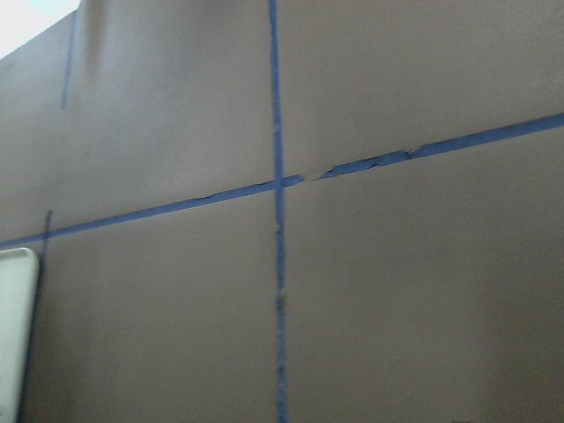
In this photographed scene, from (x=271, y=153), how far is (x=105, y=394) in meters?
0.34

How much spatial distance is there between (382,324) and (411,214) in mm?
92

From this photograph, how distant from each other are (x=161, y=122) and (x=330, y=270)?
0.993 feet

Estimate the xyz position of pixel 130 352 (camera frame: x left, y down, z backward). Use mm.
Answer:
(173, 161, -463)

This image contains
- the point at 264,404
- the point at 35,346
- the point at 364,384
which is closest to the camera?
the point at 364,384

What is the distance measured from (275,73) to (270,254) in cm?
19.6

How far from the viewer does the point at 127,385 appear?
0.45 m

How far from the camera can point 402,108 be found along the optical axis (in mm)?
358

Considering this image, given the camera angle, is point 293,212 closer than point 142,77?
Yes

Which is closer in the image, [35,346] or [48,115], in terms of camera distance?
[35,346]

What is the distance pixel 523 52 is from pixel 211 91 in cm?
32.0

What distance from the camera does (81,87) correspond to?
25.11 inches

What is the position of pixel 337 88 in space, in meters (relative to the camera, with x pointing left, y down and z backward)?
(-0.052, -0.118, -0.396)

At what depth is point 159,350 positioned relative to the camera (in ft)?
1.45

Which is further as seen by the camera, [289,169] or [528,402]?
[289,169]

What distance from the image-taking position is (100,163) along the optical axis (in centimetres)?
56.8

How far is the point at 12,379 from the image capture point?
0.56 m

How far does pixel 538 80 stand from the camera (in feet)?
1.00

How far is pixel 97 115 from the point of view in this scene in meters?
0.60

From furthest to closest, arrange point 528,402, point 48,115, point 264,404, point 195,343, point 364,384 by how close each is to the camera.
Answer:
point 48,115 → point 195,343 → point 264,404 → point 364,384 → point 528,402

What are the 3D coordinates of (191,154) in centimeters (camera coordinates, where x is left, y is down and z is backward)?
(10.8, -6.5, -48.0)

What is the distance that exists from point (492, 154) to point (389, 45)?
14.2 centimetres

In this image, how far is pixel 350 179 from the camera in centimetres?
36.8
